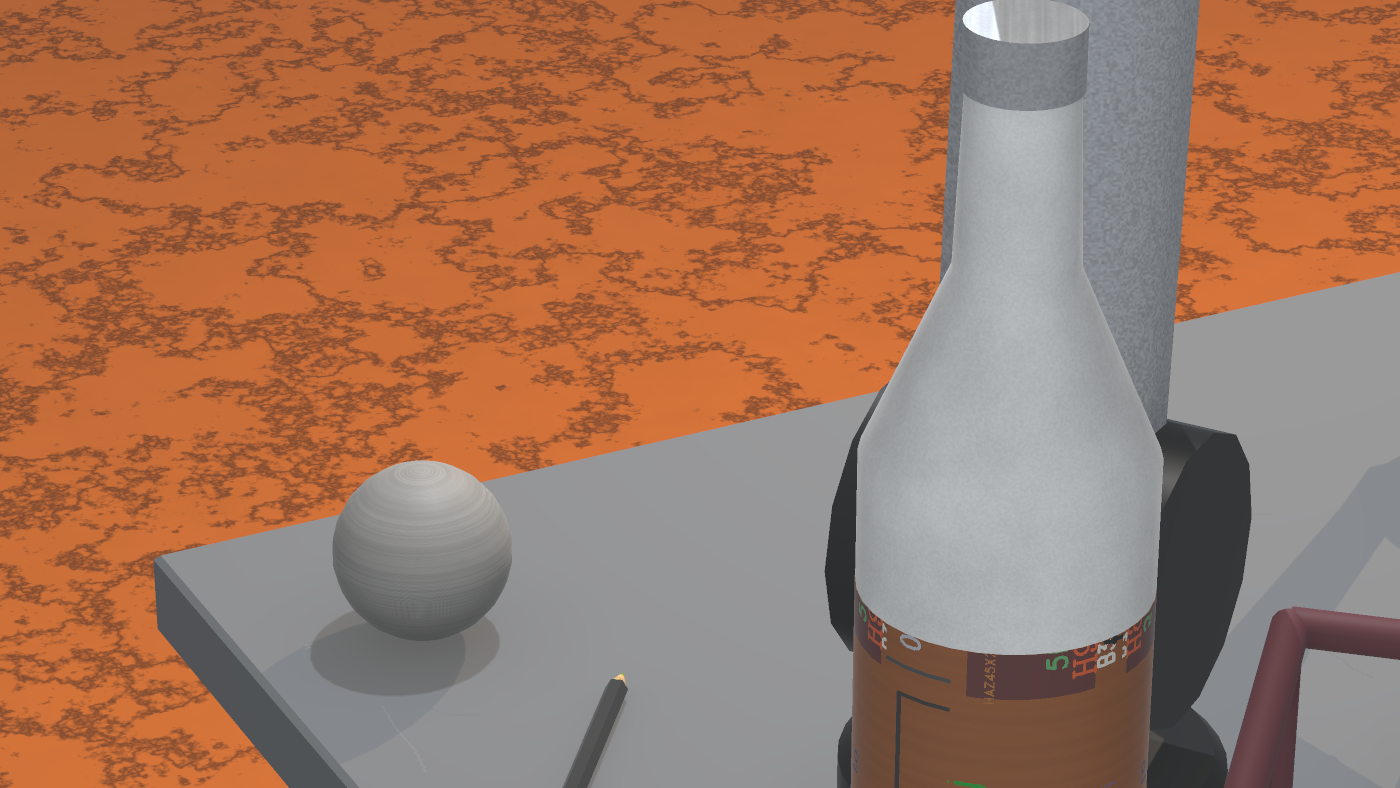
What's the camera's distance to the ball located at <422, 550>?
Maybe 1.34 m.
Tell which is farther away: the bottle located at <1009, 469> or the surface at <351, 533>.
My answer is the surface at <351, 533>.
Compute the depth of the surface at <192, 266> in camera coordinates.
Depth: 3.44 m.
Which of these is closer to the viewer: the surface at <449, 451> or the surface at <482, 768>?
The closer one is the surface at <482, 768>.
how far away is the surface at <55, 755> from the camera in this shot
It's 2.76 m away.
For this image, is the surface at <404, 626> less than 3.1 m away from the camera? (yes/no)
yes
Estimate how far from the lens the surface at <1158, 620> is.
The surface at <1158, 620> sits about 1.18 m away.
